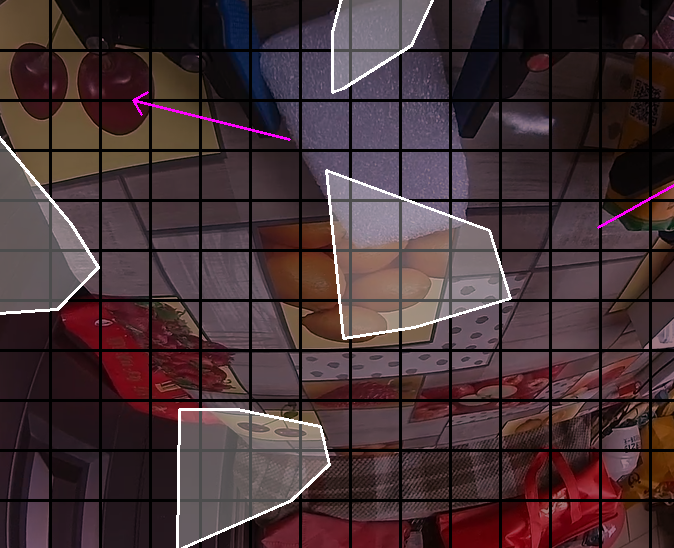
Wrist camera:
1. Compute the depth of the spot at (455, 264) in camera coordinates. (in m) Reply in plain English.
About 0.185m from the camera.
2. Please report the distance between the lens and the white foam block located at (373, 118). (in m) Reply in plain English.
0.100m, roughly.
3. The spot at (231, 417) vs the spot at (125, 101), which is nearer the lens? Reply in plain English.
Should be the spot at (125, 101).
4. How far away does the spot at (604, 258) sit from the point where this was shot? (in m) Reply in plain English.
Approximately 0.182m.
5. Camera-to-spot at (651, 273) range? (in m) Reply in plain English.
Roughly 0.198m.
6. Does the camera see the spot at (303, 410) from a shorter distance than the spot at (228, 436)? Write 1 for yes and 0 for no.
1
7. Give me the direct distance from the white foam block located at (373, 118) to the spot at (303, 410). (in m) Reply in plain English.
Approximately 0.325m.
